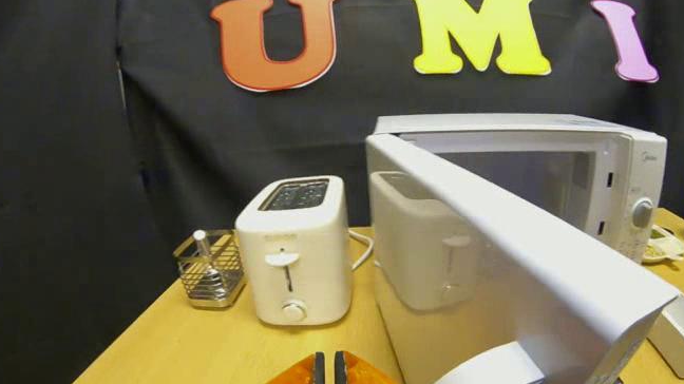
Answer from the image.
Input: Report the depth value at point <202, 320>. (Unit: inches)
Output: 15.0
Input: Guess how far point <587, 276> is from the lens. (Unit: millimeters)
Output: 78
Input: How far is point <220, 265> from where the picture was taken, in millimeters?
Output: 412
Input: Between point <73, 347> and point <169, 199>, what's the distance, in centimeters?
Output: 46.5
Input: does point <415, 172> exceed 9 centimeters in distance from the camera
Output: yes
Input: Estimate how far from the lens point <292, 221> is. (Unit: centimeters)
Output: 33.7
